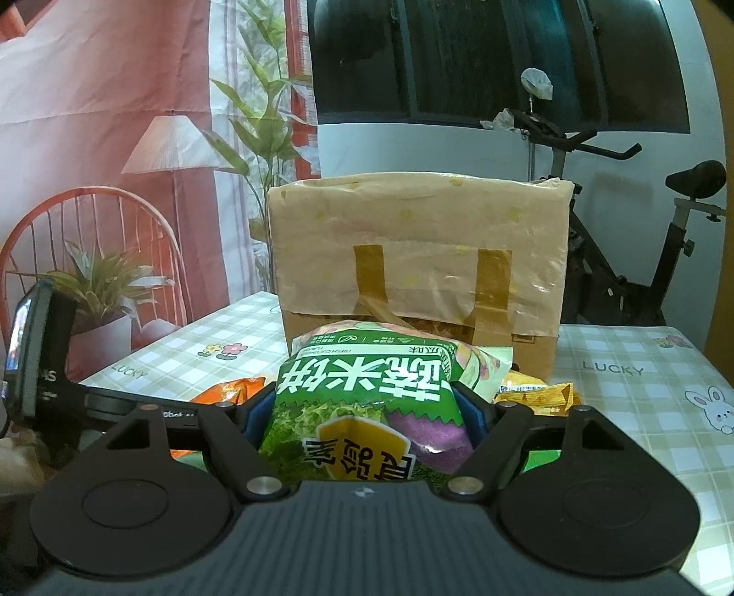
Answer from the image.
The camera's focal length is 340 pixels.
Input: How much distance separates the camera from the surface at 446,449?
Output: approximately 92 mm
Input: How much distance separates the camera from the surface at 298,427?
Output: approximately 94 mm
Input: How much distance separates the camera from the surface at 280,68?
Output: approximately 758 mm
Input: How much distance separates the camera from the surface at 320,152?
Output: approximately 1199 mm
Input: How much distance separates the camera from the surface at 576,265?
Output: approximately 1151 mm
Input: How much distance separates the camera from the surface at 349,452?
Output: approximately 93 mm
